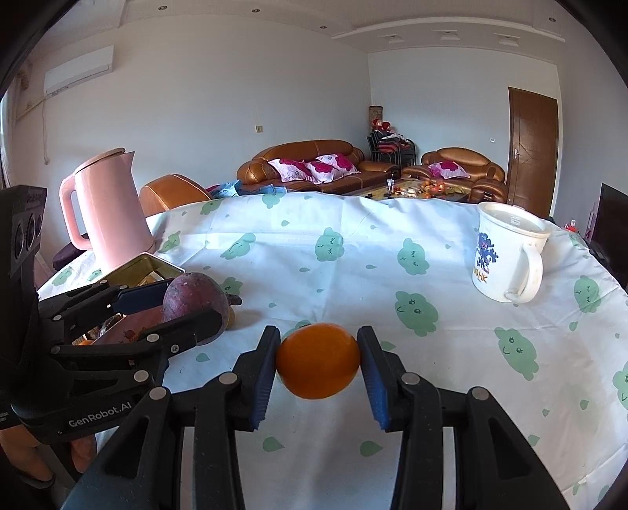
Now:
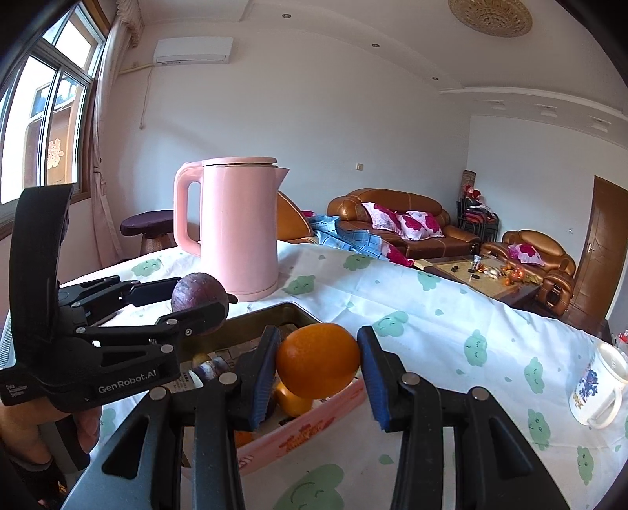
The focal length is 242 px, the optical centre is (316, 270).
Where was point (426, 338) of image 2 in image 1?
[271, 249]
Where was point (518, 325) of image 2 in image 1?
[379, 211]
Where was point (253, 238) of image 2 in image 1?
[118, 216]
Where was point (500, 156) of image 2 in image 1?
[404, 86]
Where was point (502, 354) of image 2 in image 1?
[364, 244]
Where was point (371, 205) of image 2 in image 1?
[277, 161]
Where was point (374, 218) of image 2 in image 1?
[282, 172]
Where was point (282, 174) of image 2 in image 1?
[129, 157]
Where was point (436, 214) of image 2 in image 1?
[347, 153]
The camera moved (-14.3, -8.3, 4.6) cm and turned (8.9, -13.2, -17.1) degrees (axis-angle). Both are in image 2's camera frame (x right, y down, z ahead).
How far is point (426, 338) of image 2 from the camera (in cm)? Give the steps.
Match in image 1: (271, 249)
Lens distortion: too large to triangulate
Depth by eye ~ 32.1 cm
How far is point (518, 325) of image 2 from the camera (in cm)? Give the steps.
Match in image 1: (379, 211)
Lens distortion: too large to triangulate
Depth by eye ~ 28.6 cm
